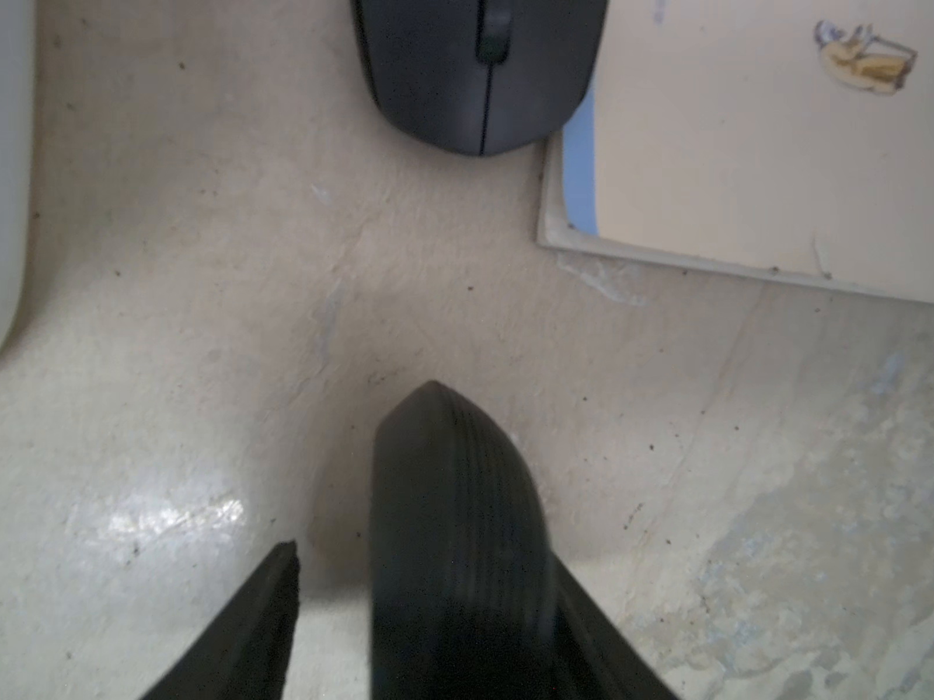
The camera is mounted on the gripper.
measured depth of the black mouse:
0.083 m
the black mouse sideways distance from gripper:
0.013 m right
